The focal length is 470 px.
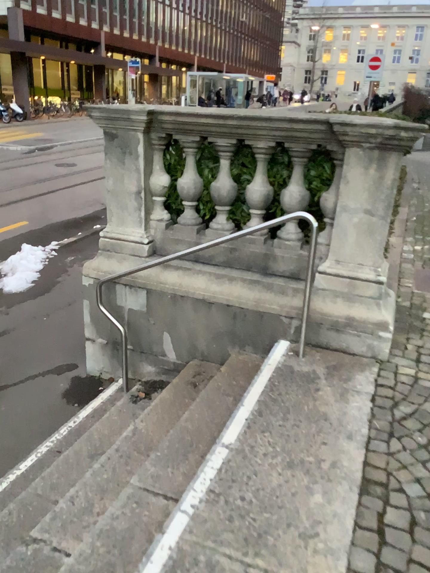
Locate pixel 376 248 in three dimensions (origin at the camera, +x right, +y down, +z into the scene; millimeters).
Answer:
(1027, -201, 2996)

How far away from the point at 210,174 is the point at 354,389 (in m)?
1.81

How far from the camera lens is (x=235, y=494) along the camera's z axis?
190 centimetres

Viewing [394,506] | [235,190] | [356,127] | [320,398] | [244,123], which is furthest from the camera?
[235,190]

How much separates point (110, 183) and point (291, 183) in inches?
53.9

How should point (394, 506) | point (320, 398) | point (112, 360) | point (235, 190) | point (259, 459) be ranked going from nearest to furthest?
point (394, 506)
point (259, 459)
point (320, 398)
point (235, 190)
point (112, 360)

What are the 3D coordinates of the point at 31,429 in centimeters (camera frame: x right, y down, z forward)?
(-128, 104, 330)

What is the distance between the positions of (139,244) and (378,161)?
1788 millimetres

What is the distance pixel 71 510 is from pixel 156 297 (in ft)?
5.45

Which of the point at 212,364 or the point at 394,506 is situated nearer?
the point at 394,506

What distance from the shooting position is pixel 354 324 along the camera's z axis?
304 centimetres

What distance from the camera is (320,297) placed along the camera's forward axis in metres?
3.12

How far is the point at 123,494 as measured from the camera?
6.97 ft

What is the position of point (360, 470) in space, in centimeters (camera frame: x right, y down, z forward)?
(64, 83, 206)

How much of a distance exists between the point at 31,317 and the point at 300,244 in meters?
2.96

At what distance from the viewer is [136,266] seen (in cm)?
340

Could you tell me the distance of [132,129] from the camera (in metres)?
3.35

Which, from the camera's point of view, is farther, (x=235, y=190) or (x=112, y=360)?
(x=112, y=360)

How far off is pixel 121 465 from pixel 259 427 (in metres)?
0.75

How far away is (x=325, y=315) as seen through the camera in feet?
10.2

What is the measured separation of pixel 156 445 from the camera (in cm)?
249

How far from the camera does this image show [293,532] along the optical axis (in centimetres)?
174

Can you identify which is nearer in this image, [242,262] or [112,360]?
[242,262]
